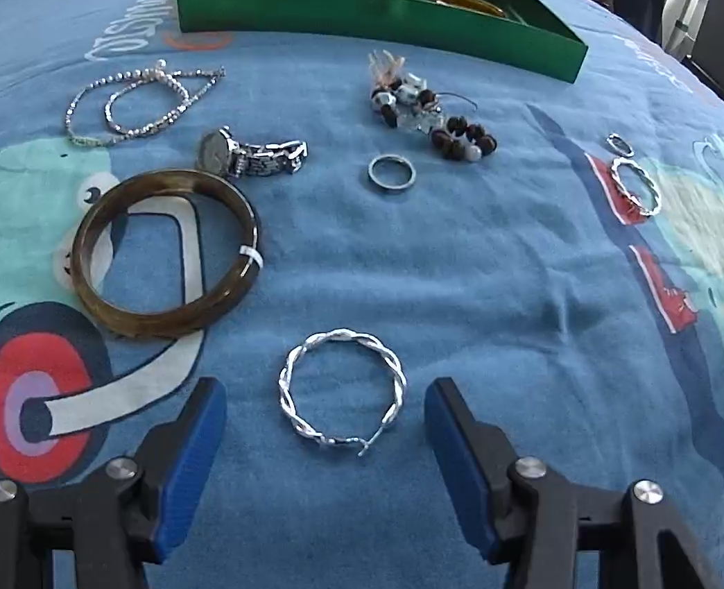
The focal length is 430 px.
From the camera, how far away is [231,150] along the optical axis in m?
0.166

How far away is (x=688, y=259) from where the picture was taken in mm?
187

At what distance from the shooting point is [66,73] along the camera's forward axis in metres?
0.206

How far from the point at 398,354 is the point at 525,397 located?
0.153 feet

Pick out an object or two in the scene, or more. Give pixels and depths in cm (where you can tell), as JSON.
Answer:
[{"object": "brown bangle", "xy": [166, 252]}, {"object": "silver ring", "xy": [390, 172]}, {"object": "watch", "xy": [253, 151], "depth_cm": 17.4}, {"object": "green tray", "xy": [381, 12], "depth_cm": 23.8}, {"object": "twisted silver bangle", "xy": [343, 395]}, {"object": "bead bracelet", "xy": [429, 114]}]

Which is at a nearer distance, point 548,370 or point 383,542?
point 383,542

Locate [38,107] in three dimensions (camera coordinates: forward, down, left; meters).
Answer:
(0.185, -0.112, 0.195)

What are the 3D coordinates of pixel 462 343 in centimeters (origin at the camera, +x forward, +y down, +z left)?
(14.4, 1.7, -3.5)

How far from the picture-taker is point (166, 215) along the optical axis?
158mm

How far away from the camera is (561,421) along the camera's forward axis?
132mm

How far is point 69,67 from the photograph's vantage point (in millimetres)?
210

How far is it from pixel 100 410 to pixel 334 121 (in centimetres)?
16.3

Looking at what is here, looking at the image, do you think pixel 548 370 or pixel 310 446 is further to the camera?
pixel 548 370

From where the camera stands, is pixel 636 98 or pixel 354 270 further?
pixel 636 98

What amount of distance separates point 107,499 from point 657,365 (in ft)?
0.631

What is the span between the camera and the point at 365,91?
8.40 inches

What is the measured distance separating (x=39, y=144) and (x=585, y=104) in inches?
13.66

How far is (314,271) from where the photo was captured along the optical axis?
15.3cm
